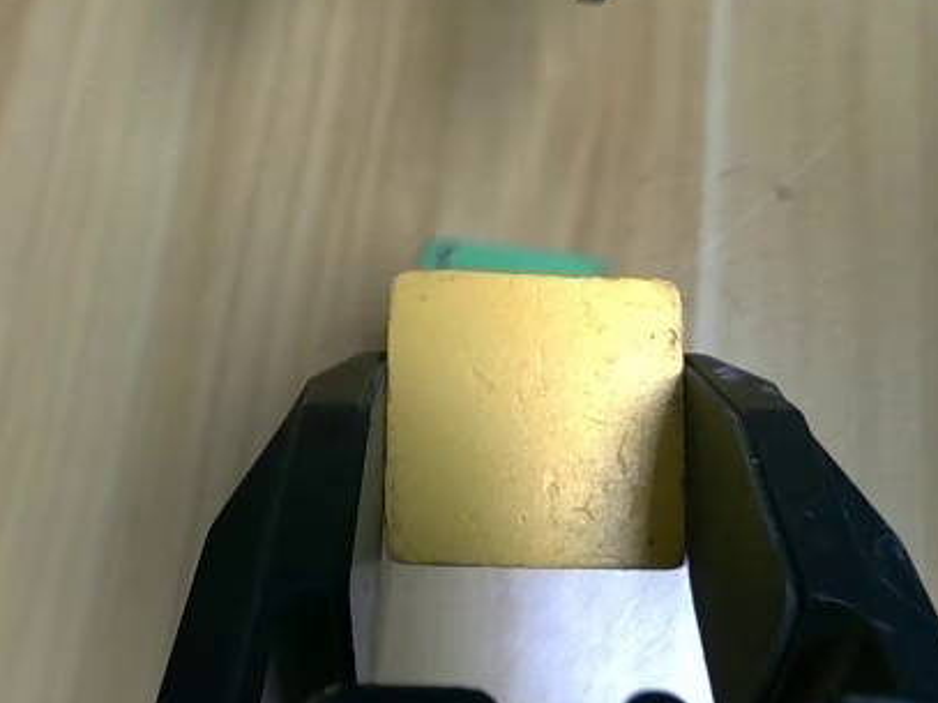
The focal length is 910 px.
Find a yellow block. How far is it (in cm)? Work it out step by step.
Pixel: (535, 386)
Endpoints: (534, 277), (534, 565)
Size in pixels = 565 - 277 = 288 px
Actual size ~ 3.7 cm
Depth = focal length * actual size / size in pixels = 910 * 3.7 / 288 = 11.7 cm
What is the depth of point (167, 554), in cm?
25.4
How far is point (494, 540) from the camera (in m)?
0.11
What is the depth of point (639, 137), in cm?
28.8
